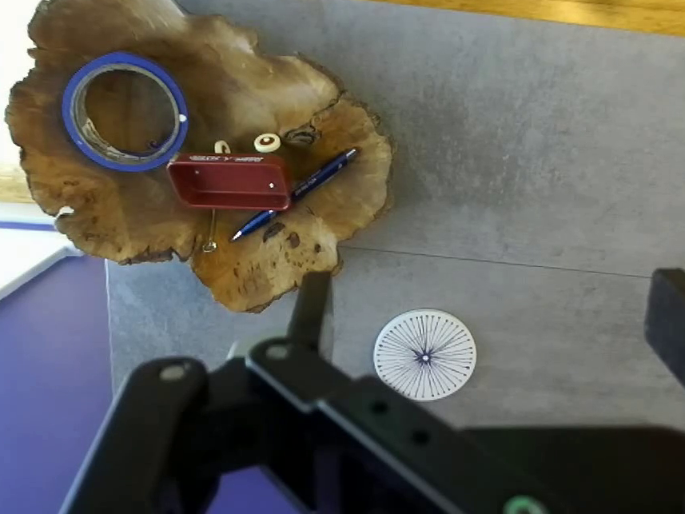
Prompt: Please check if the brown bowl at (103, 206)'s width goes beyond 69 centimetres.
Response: No

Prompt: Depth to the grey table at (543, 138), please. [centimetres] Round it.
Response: Somewhere near 53 centimetres.

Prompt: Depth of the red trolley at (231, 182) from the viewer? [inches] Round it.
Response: I'd say 19 inches.

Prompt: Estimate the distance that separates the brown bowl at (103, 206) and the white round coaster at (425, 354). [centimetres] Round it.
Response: I get 34 centimetres.

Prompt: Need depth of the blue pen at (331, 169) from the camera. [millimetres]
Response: Roughly 497 millimetres from the viewpoint.

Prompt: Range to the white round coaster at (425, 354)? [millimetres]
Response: Roughly 609 millimetres from the viewpoint.

